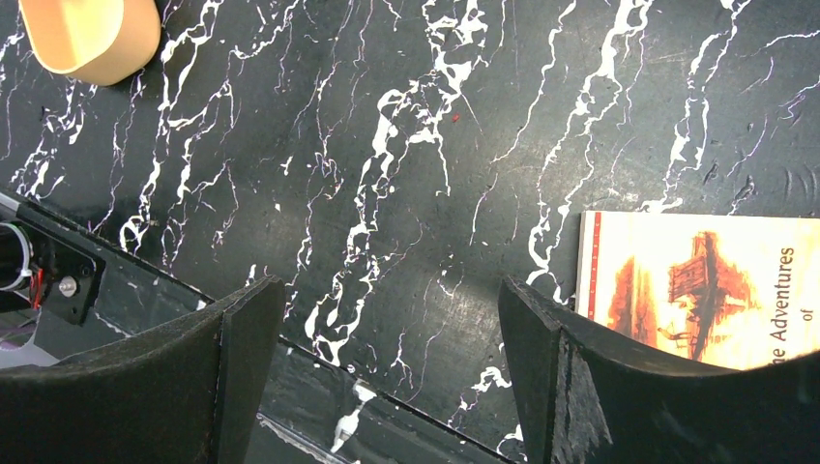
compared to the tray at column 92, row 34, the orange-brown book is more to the right in this shot.
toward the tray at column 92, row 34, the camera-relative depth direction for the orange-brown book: farther
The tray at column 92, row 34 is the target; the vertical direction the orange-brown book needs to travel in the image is up.
